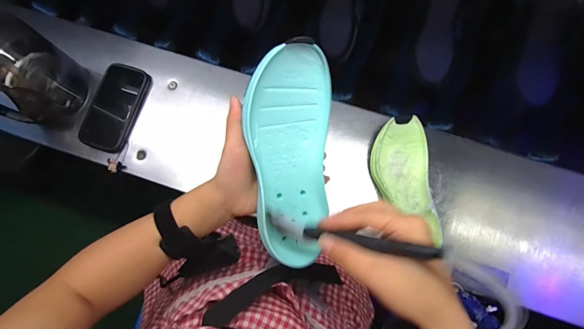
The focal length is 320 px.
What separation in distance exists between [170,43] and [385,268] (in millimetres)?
620

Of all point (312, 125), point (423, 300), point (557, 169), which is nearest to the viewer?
point (423, 300)

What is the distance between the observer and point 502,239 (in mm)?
512

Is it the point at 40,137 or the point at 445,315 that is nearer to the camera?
the point at 445,315

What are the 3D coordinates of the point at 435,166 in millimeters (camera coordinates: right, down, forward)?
(243, 3, 538)

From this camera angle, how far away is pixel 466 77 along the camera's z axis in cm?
59.9

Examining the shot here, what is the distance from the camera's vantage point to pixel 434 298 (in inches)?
8.90

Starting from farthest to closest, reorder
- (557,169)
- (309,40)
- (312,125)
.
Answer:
(557,169)
(312,125)
(309,40)

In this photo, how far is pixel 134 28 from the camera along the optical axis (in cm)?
66.8

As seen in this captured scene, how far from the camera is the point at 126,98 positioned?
574mm

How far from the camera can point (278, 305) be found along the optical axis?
393 millimetres

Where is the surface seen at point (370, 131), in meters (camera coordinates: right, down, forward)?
(0.138, -0.058, 0.556)

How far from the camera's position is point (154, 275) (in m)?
0.349

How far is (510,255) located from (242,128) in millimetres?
477

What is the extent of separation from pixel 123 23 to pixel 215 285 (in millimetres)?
580

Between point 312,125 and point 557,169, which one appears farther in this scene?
point 557,169

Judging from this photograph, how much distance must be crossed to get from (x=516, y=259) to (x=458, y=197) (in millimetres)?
129

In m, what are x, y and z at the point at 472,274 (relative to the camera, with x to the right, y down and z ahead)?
(0.285, 0.174, 0.503)

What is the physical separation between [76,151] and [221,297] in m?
0.399

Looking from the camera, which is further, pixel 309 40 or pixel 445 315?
pixel 309 40

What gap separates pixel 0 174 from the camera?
1223 millimetres

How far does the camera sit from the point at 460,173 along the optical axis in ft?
1.762

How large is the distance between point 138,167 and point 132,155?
0.022 m
